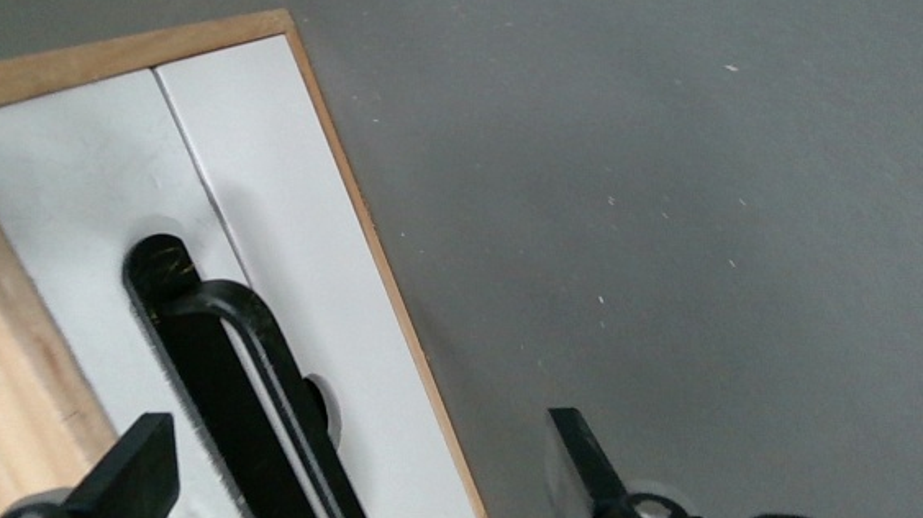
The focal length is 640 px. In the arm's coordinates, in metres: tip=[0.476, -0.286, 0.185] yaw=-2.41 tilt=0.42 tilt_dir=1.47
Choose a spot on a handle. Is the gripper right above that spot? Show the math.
Handle: pixel (259, 445)
Going straight down, the gripper lands at: (499, 201)
Gap right in the image ~ -0.053 m
Gap up in the image ~ -0.038 m
Image right, in the arm's axes = (cos(yaw), sin(yaw)) = (cos(-2.41), sin(-2.41)) = (-0.744, -0.668)
Image up, in the arm's axes = (-sin(yaw), cos(yaw)) = (0.668, -0.744)
Move = gap right * image right + gap up * image up = -0.053 * (-0.744, -0.668) + (-0.038) * (0.668, -0.744) = (0.014, 0.064) m
Goal = tip + move = (0.476, -0.286) + (0.014, 0.064) = (0.490, -0.222) m
Length of the move = sqrt(0.014**2 + 0.064**2) = 0.066 m
Lined up (within 0.02 m)? 0.066 >= 0.02, so no
